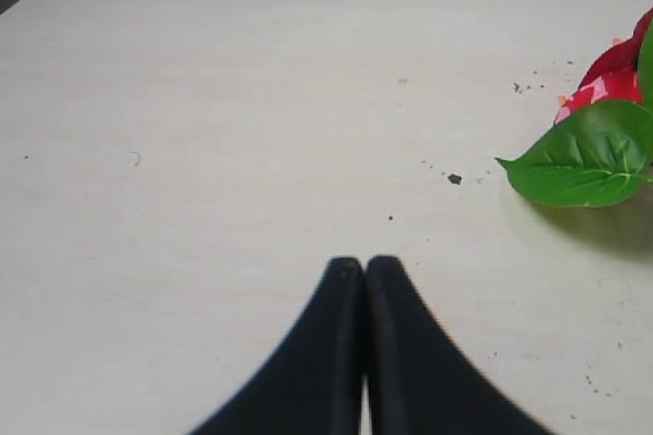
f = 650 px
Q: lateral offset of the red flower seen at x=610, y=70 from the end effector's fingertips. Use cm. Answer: Right by 14.9 cm.
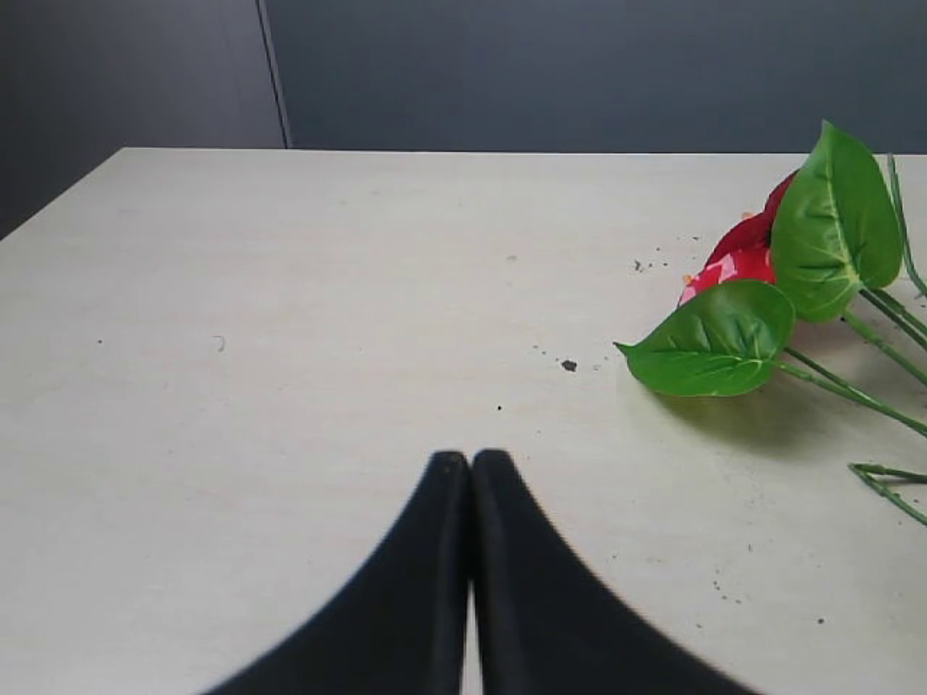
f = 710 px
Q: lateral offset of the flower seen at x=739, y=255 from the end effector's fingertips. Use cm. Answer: Right by 14.7 cm.
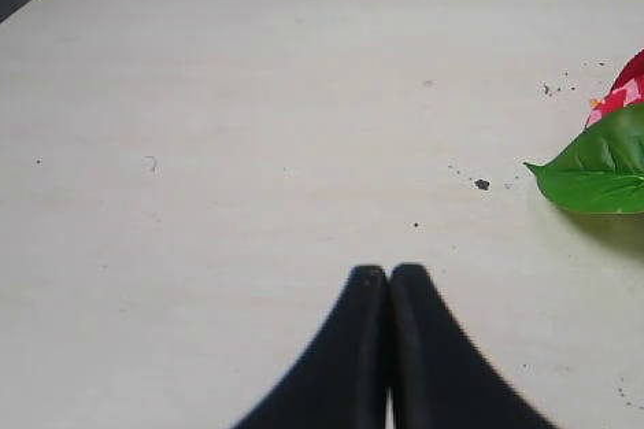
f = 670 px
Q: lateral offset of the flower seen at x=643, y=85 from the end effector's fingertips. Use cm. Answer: Right by 14.6 cm.
